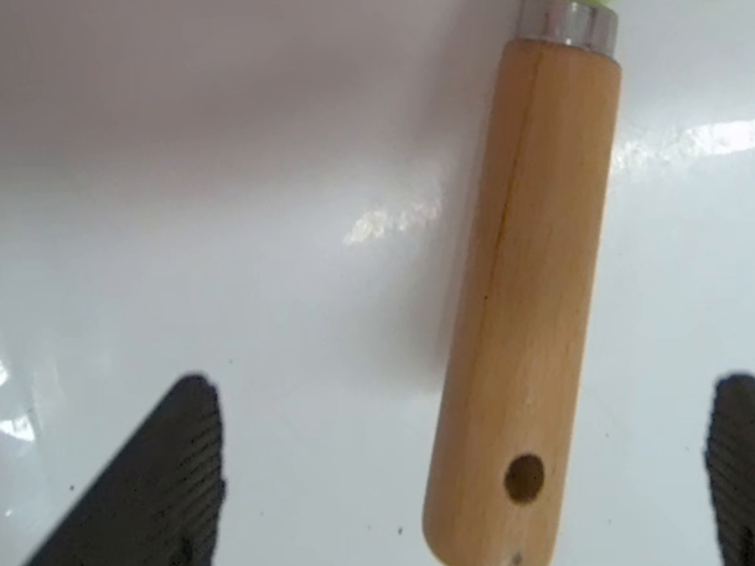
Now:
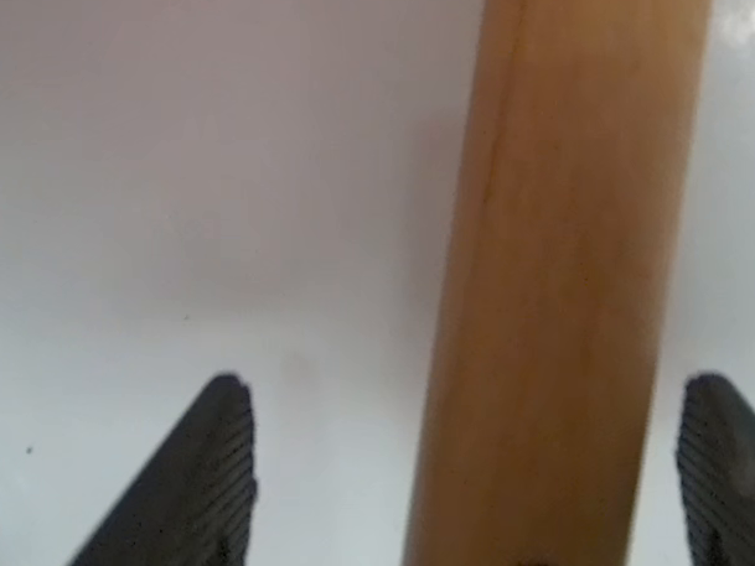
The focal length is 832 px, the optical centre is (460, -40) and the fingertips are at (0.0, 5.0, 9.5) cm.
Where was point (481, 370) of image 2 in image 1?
[493, 339]
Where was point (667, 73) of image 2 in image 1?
[596, 174]
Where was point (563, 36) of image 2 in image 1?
[543, 148]
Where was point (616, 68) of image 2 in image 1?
[571, 168]
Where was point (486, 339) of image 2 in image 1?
[496, 321]
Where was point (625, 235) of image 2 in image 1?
[565, 262]
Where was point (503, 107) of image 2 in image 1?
[509, 185]
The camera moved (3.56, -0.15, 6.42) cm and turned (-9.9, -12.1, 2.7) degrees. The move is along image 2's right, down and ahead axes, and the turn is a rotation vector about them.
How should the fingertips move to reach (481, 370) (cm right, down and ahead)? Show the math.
Match in image 1: (493, 339)
Lens distortion: small
Without the rotation = (493, 339) rotated by (9.9, 12.1, -2.7) degrees = (680, 179)
Disparity in x = 680 - 481 = 199 px
Pixels from centre = 680 - 460 = 220 px
Depth = (focal length * move right - pixels from centre * move ahead) / disparity = (832 * 3.56 - 220 * 6.42) / 199 = (2961.92 - 1412.4) / 199 = 1549.52 / 199 = 7.8 cm
Right of the camera ~ 0.2 cm
Down from the camera ~ 3.6 cm
Offset = (right, down, depth) - fingertips = (0.2, 3.6, 7.8) - (0.0, 5.0, 9.5) = (0.2, -1.4, -1.7) cm
Is that point where the fingertips would close? no
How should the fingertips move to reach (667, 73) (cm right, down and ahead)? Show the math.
Match in image 1: (596, 174)
Lens distortion: small
Without the rotation = (596, 174) rotated by (9.9, 12.1, -2.7) degrees = (786, 23)
Disparity in x = 786 - 667 = 119 px
Pixels from centre = 786 - 460 = 326 px
Depth = (focal length * move right - pixels from centre * move ahead) / disparity = (832 * 3.56 - 326 * 6.42) / 119 = (2961.92 - 2092.92) / 119 = 869 / 119 = 7.3 cm
Right of the camera = (x - centre x) * depth / focal length = (667 - 460) * 7.3 / 832 = 1.8 cm
Down from the camera = (y - centre y) * depth / focal length = (73 - (-40)) * 7.3 / 832 = 1.0 cm
Offset = (right, down, depth) - fingertips = (1.8, 1.0, 7.3) - (0.0, 5.0, 9.5) = (1.8, -4.0, -2.2) cm
Is that point where the fingertips would close? no
